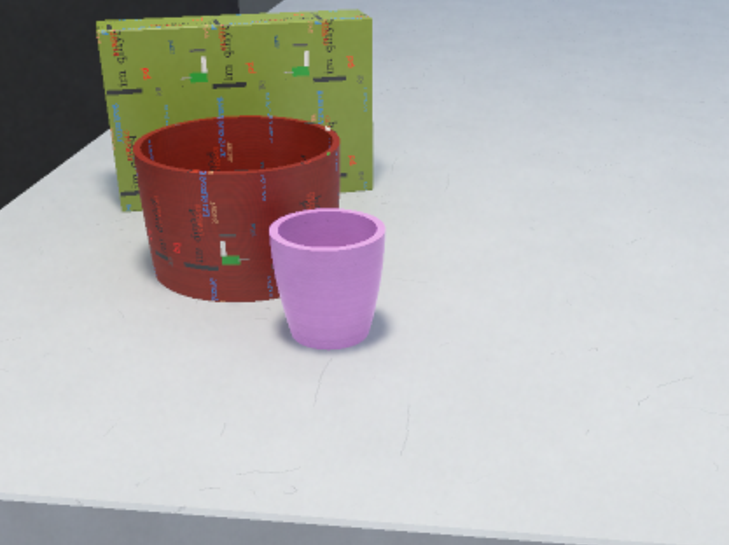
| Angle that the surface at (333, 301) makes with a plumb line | 8 degrees |
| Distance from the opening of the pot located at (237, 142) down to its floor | 7 centimeters |
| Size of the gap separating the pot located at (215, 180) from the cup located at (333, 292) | 2 centimeters |
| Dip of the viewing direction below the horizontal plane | 24 degrees |
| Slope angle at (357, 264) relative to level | 87 degrees |
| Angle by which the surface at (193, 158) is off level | 88 degrees |
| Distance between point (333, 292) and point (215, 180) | 9 centimeters |
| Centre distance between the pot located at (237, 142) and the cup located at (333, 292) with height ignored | 10 centimeters |
